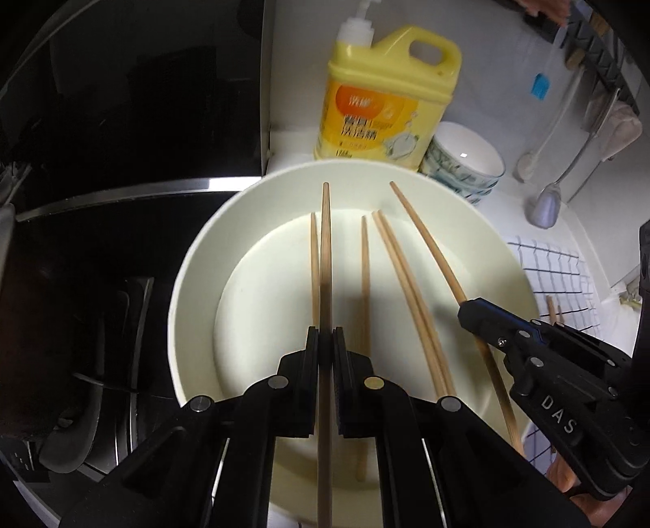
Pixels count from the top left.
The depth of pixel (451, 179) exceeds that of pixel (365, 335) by 7.3cm.
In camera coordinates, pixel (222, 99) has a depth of 19.3cm.
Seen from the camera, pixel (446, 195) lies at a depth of 22.1cm.
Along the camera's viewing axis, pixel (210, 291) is 17.3cm out.
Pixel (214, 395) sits 14.0cm from the camera.
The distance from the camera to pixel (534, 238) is 35.2cm.
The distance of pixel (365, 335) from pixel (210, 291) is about 12.5cm.
